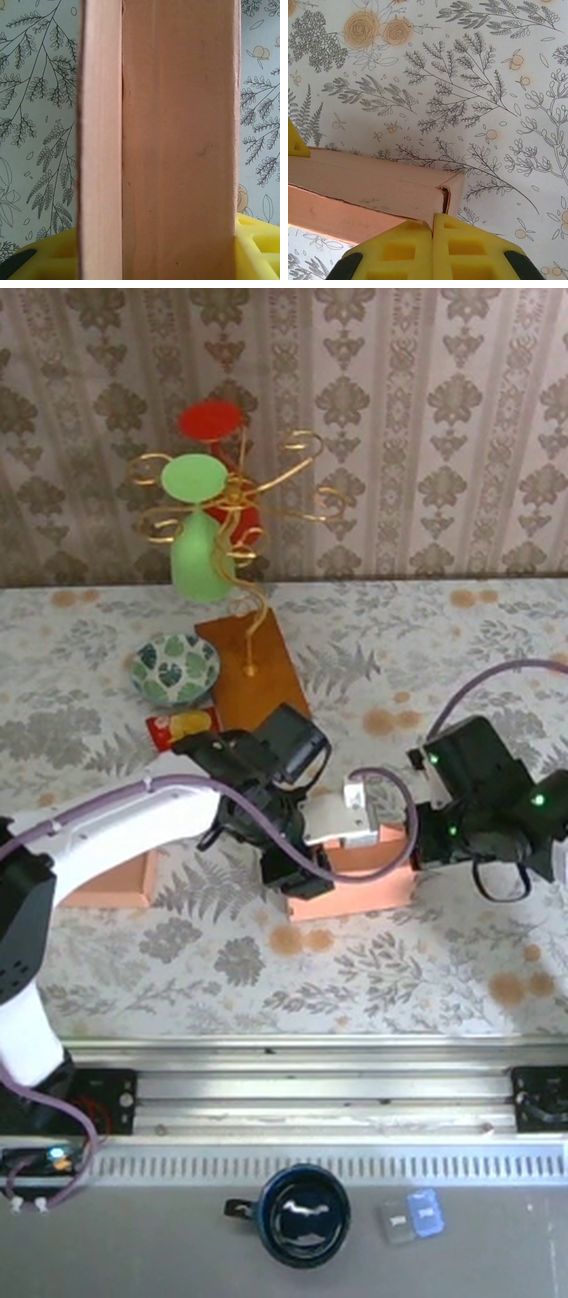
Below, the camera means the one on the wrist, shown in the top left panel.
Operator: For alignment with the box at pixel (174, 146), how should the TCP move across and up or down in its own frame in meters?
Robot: left 0.001 m, up 0.041 m
